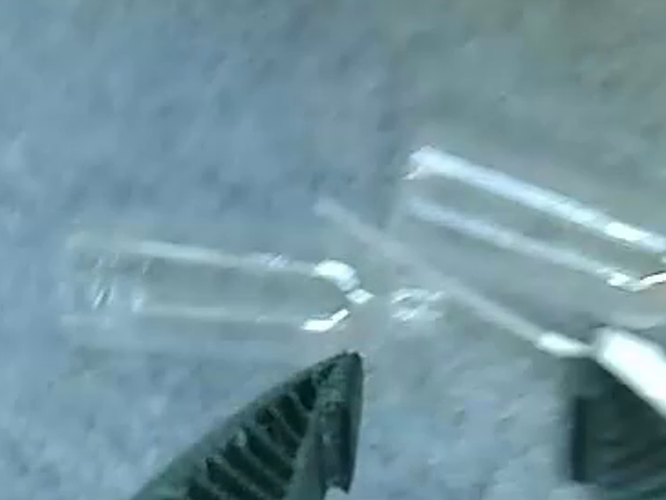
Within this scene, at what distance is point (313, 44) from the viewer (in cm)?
30.2

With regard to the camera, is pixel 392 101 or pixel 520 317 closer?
pixel 520 317

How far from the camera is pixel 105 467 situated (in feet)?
0.90

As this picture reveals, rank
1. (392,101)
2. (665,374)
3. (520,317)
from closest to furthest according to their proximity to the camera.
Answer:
(665,374), (520,317), (392,101)

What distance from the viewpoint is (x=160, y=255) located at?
0.29m

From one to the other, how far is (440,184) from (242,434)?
0.633 ft

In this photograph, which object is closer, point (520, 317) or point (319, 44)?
point (520, 317)

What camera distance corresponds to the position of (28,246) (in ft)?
0.97

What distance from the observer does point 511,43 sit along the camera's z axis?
294mm

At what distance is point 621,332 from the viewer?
0.870 ft

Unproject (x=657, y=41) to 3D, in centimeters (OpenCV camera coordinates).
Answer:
(11.8, -7.6, 28.8)

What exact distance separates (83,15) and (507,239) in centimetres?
17.6

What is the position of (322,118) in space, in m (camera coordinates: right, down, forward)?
(-0.004, -0.047, 0.295)

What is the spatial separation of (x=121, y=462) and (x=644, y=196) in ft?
0.64

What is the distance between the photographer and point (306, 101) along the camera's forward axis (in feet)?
0.97

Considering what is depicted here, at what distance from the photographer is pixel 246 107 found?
29.9 cm

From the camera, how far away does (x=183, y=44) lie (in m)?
0.31

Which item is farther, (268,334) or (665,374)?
(268,334)

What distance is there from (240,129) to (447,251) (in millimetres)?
86

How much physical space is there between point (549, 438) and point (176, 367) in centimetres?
12.3

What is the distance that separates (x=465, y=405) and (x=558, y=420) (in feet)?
0.10

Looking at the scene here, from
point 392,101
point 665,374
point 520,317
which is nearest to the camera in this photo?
point 665,374

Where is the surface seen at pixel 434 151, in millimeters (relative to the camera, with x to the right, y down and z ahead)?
(36, -35, 287)
